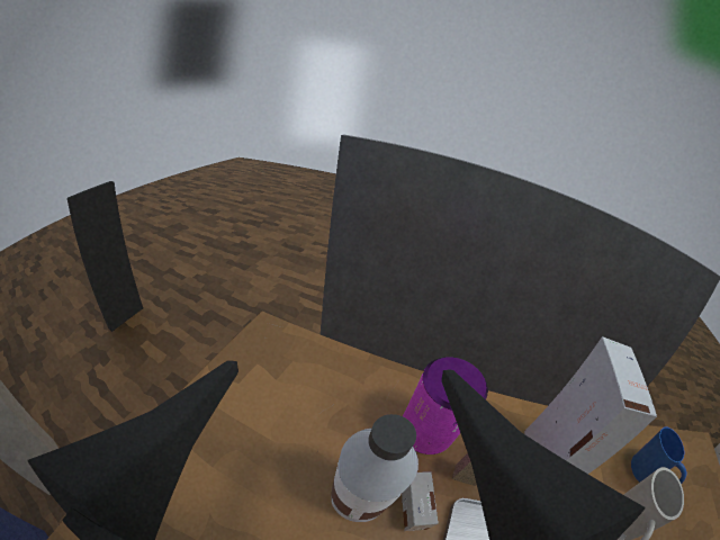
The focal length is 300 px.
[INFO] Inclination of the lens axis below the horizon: 31 deg
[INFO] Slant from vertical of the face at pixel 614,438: 0 deg
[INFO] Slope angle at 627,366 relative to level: 0 deg
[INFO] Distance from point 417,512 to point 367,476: 11.2 centimeters
